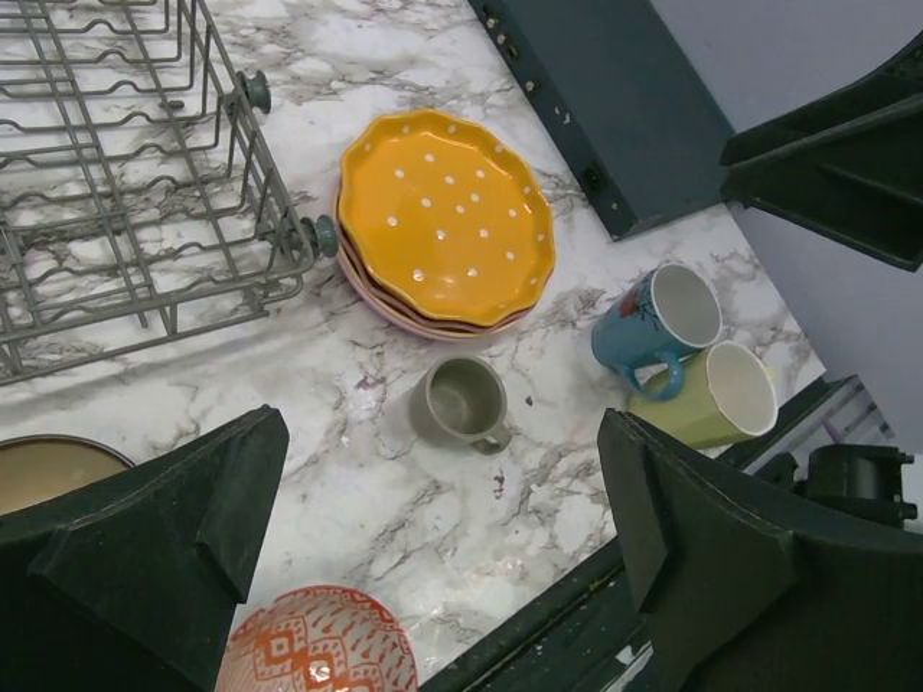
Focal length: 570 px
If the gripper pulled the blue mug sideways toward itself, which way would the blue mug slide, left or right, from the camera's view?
left
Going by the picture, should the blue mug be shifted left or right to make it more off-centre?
right
